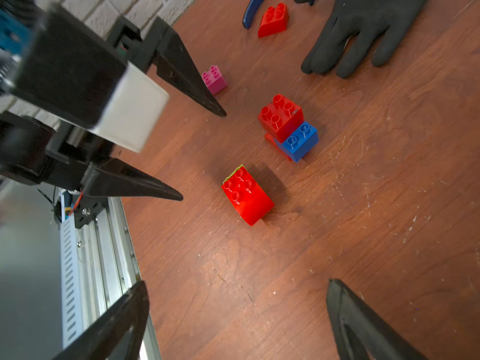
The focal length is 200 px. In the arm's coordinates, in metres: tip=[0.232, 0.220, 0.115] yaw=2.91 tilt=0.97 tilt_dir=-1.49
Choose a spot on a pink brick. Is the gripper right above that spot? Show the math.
Pink brick: at (214, 80)
Spot straight below the gripper: (288, 286)
Error right in the image ~ -0.086 m
Error up in the image ~ 0.263 m
Image right, in the arm's axes = (cos(yaw), sin(yaw)) = (cos(2.91), sin(2.91)) = (-0.973, 0.230)
Image up, in the arm's axes = (-sin(yaw), cos(yaw)) = (-0.230, -0.973)
Move = error right * image right + error up * image up = -0.086 * (-0.973, 0.230) + 0.263 * (-0.230, -0.973) = (0.023, -0.276) m
New position = tip + move = (0.232, 0.220) + (0.023, -0.276) = (0.255, -0.056) m
Distance to move = sqrt(0.023**2 + (-0.276)**2) = 0.277 m
Lined up (within 0.02 m)? 0.277 >= 0.02, so no
